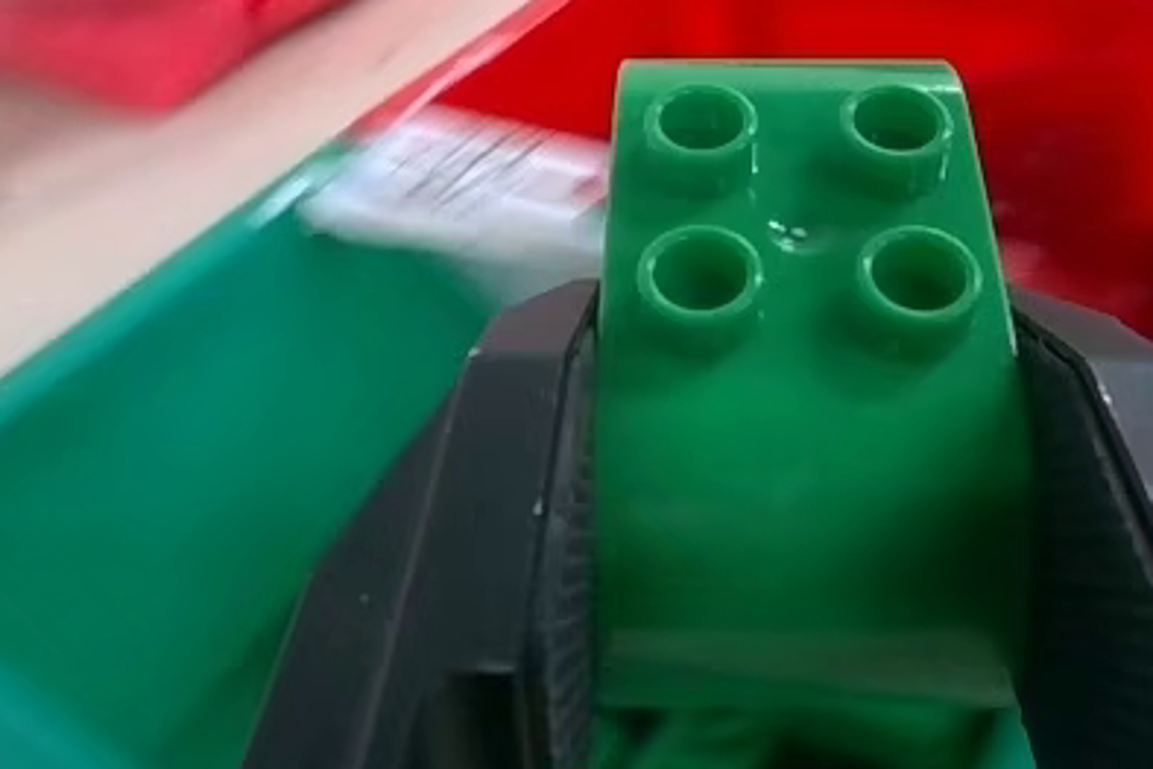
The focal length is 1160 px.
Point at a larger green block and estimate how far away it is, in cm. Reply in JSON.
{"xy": [812, 428], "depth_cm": 7.8}
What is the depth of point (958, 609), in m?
0.076
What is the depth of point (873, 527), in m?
0.077
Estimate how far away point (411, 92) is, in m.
0.246
